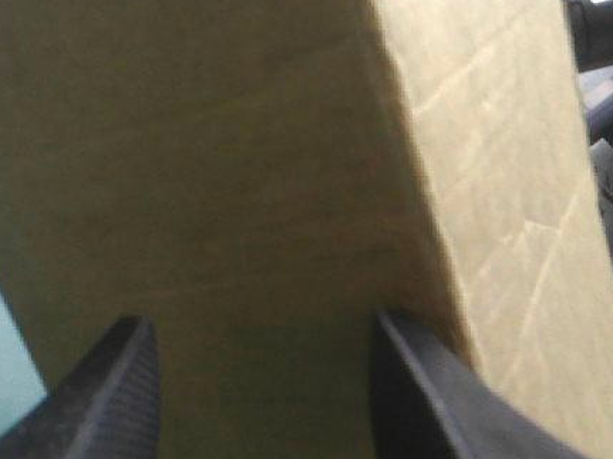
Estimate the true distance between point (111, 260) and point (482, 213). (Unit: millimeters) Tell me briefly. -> That's roughly 70 millimetres.
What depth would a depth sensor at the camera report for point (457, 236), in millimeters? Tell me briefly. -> The depth is 120 millimetres.
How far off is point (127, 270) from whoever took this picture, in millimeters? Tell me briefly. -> 133 millimetres or so.
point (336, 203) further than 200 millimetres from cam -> nope
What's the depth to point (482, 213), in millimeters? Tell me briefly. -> 133 millimetres or so.
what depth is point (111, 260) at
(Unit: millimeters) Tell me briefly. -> It's about 133 millimetres away.
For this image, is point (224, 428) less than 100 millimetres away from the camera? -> nope
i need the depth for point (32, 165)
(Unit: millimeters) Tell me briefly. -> Estimated at 130 millimetres.
